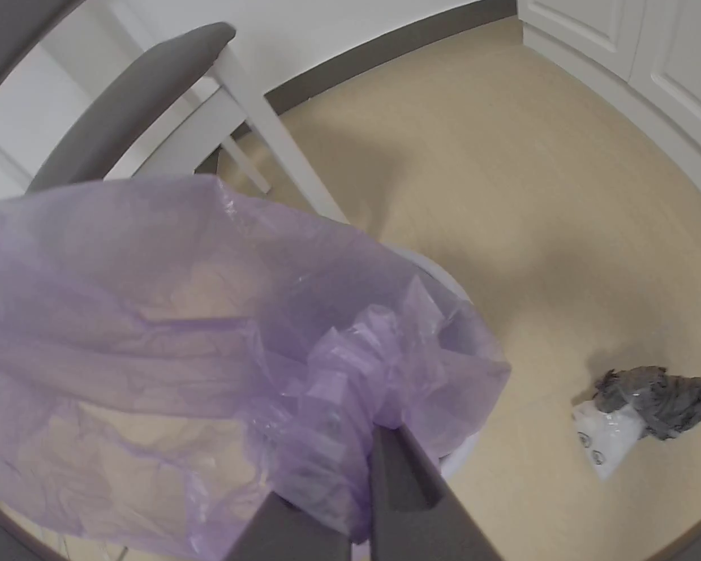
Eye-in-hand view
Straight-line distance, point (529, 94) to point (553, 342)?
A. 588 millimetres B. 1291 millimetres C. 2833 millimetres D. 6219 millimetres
A.
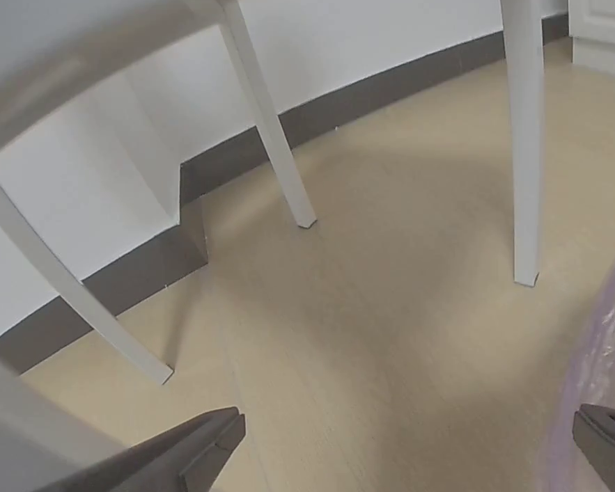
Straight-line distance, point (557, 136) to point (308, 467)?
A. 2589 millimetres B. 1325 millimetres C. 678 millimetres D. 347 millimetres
C.
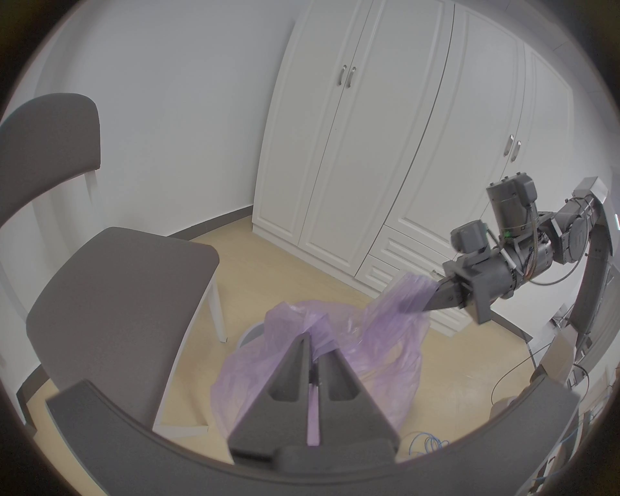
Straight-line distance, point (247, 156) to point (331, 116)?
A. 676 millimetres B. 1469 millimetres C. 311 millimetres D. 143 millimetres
A.
